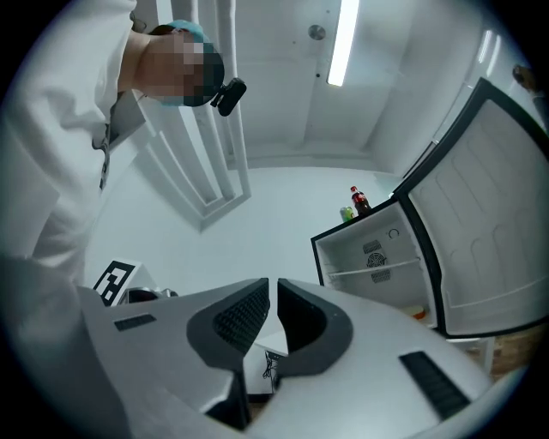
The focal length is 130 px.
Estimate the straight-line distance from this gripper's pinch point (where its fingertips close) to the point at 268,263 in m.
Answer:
1.047

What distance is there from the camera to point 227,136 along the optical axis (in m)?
2.042

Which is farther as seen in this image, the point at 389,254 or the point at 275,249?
the point at 275,249

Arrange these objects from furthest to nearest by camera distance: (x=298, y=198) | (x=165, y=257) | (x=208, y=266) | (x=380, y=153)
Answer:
(x=380, y=153) > (x=298, y=198) > (x=208, y=266) > (x=165, y=257)

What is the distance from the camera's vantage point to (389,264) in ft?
1.447

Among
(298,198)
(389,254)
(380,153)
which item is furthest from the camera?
(380,153)

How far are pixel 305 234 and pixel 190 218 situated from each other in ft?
3.849

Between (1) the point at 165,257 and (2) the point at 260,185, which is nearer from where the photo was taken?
(1) the point at 165,257

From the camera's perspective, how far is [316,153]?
2.238 m

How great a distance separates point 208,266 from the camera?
1061 millimetres

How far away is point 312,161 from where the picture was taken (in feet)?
7.031

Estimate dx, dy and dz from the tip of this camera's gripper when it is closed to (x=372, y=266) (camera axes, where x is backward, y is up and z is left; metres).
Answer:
(-0.392, -0.183, -0.460)

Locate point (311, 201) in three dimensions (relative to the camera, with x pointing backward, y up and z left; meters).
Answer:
(-1.471, 0.157, -0.425)

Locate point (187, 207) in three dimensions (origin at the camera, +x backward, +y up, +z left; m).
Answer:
(-1.143, 0.074, 0.866)

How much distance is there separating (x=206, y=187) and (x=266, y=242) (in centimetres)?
91.4

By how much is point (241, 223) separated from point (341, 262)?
100.5 centimetres

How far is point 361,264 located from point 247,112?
2.421 m

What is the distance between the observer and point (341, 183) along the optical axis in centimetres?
165.2

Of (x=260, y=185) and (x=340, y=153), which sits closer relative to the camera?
(x=260, y=185)

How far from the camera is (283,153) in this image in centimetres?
222.8

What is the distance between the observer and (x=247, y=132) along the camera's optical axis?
2.060 meters

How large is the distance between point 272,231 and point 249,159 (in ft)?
4.957

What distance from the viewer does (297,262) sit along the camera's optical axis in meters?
1.086

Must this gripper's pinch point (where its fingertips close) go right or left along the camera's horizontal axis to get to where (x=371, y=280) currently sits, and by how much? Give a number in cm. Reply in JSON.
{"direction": "right", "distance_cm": 45.6}

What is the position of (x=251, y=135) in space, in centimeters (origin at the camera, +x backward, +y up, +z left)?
(-212.3, 144.2, 42.3)

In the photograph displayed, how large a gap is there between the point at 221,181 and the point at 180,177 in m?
0.405

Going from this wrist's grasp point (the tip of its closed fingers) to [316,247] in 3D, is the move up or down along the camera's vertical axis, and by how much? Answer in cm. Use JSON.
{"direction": "down", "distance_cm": 9.5}
